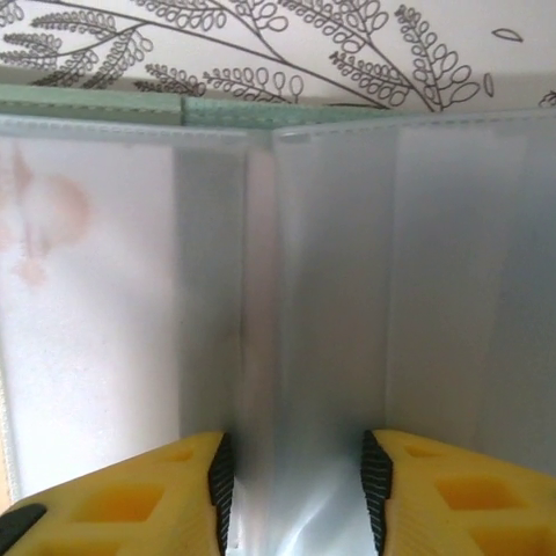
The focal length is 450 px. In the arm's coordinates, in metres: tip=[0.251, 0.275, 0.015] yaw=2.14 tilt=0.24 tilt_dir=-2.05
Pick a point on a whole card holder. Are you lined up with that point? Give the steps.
Whole card holder: pixel (60, 102)
Going straight down, the gripper lands at: (301, 450)
Offset right in the image ≈ -0.043 m
Offset up in the image ≈ 0.069 m
Image right, in the arm's axes = (cos(yaw), sin(yaw)) = (cos(2.14), sin(2.14)) = (-0.539, 0.842)
Image up, in the arm's axes = (-sin(yaw), cos(yaw)) = (-0.842, -0.539)
Move = offset right × image right + offset up × image up = -0.043 × (-0.539, 0.842) + 0.069 × (-0.842, -0.539) = (-0.035, -0.073) m
New position = tip + move = (0.251, 0.275) + (-0.035, -0.073) = (0.216, 0.202) m
Length of the move = √((-0.035)² + (-0.073)²) = 0.081 m
Lined up (within 0.02 m)? 0.081 ≥ 0.02, so no
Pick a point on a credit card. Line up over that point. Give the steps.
Credit card: pixel (72, 290)
Going straight down, the gripper lands at: (301, 450)
Offset right in the image ≈ -0.044 m
Offset up in the image ≈ 0.035 m
Image right, in the arm's axes = (cos(yaw), sin(yaw)) = (cos(2.14), sin(2.14)) = (-0.539, 0.842)
Image up, in the arm's axes = (-sin(yaw), cos(yaw)) = (-0.842, -0.539)
Move = offset right × image right + offset up × image up = -0.044 × (-0.539, 0.842) + 0.035 × (-0.842, -0.539) = (-0.006, -0.056) m
New position = tip + move = (0.251, 0.275) + (-0.006, -0.056) = (0.245, 0.219) m
Length of the move = √((-0.006)² + (-0.056)²) = 0.056 m
Lined up already (within 0.02 m)? 0.056 ≥ 0.02, so no
